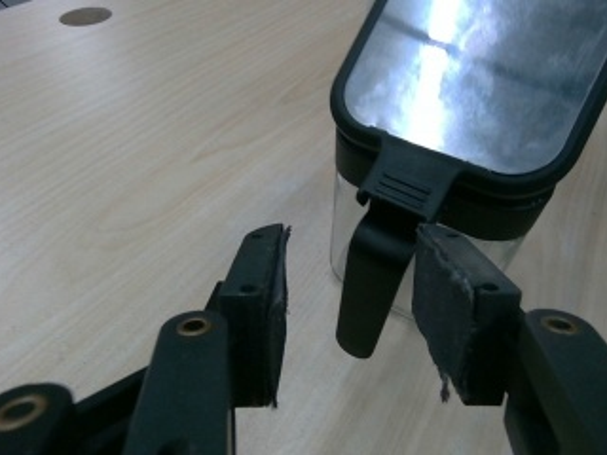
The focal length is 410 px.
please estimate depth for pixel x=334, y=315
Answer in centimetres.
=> 18.7 cm
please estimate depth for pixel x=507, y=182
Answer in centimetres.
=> 11.1 cm
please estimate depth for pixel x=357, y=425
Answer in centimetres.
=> 15.5 cm
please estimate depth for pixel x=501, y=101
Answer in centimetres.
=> 11.4 cm
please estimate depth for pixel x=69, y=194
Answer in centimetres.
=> 24.0 cm
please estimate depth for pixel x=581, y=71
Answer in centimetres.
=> 11.1 cm
